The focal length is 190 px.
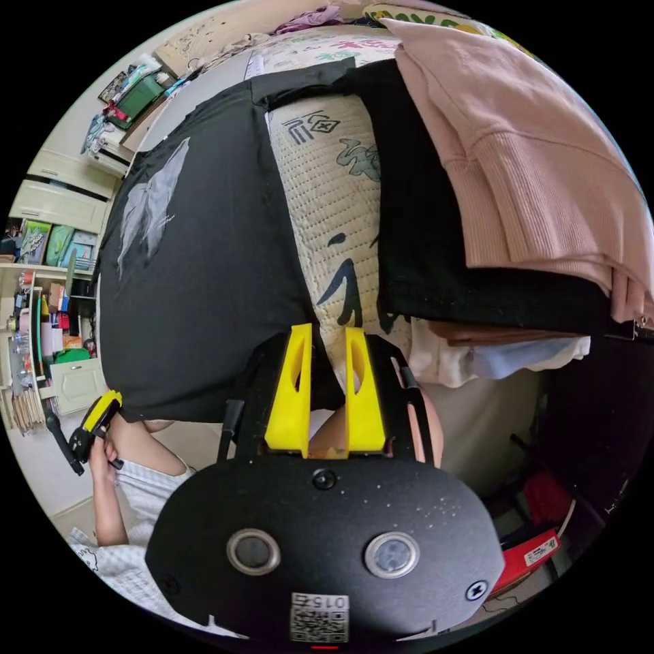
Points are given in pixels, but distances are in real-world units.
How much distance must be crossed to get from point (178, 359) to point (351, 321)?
7.84 inches

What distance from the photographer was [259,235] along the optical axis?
0.164 m

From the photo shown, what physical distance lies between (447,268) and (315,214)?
0.131 metres

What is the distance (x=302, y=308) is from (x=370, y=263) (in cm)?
7.1

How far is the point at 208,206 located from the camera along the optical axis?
0.573 ft

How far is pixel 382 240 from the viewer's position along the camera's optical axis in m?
0.127

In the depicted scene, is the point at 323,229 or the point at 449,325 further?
the point at 323,229

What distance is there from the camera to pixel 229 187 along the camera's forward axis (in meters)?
0.170

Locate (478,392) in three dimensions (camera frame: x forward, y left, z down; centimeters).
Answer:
(55.2, -57.2, 23.1)

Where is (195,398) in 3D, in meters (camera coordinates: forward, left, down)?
(0.194, 0.156, 0.082)

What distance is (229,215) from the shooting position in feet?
0.555

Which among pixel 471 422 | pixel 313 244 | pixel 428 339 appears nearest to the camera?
pixel 428 339

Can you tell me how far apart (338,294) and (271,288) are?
0.196 feet

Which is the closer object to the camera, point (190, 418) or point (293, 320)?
point (293, 320)

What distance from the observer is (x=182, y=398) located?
197 millimetres

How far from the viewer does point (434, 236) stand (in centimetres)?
10.3

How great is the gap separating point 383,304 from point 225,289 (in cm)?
14.5

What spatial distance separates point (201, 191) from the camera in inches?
7.00

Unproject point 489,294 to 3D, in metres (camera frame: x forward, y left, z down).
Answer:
(0.088, -0.099, -0.021)

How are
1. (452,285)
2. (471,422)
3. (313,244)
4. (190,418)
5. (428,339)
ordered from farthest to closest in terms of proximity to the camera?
(471,422), (190,418), (313,244), (428,339), (452,285)

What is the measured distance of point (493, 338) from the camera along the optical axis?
0.330 feet

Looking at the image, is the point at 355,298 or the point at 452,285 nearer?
the point at 452,285

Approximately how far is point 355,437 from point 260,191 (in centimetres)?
22.3
